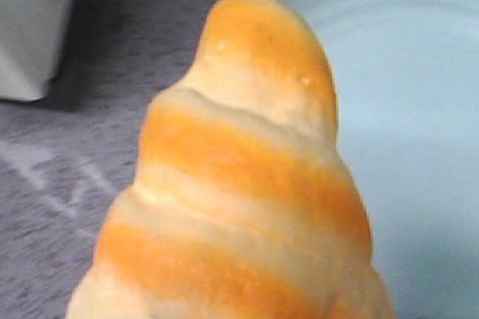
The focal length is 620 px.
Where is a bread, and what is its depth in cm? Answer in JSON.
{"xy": [231, 264], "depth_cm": 11.3}
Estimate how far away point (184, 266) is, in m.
0.113
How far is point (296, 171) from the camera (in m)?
0.121
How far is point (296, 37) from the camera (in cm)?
13.6
